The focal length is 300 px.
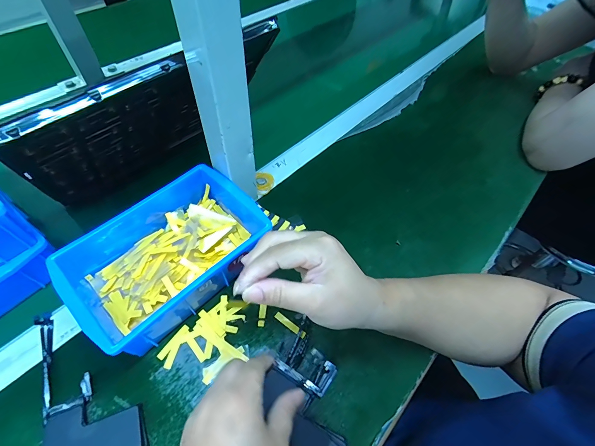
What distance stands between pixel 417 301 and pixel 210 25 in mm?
280

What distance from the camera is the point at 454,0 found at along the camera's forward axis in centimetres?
173.8

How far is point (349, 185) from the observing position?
0.474m

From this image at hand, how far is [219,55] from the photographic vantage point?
0.838 ft

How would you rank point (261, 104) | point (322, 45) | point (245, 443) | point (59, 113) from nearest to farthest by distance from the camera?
point (245, 443) < point (59, 113) < point (322, 45) < point (261, 104)

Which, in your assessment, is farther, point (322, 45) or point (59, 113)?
point (322, 45)

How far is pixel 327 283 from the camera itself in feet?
0.722

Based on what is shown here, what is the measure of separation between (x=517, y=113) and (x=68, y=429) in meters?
0.807

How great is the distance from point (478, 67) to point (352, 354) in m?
0.687

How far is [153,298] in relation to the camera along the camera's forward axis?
32.4 centimetres

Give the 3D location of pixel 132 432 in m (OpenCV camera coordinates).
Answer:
(-0.147, 0.186, 0.267)

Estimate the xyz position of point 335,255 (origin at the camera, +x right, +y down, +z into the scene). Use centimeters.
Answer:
(2.9, 2.5, 22.8)

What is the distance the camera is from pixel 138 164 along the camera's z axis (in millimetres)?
478

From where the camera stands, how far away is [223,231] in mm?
373

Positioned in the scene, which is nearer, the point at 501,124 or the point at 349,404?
the point at 349,404

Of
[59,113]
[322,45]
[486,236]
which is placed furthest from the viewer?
[322,45]

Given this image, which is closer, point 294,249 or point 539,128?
point 294,249

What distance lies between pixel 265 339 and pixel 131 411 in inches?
5.38

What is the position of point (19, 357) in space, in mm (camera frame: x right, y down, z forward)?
(-286, 139, 309)

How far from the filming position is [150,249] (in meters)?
0.355

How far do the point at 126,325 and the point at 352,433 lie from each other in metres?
0.250

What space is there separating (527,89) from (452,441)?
27.53 inches

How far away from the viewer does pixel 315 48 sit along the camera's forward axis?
1.617m
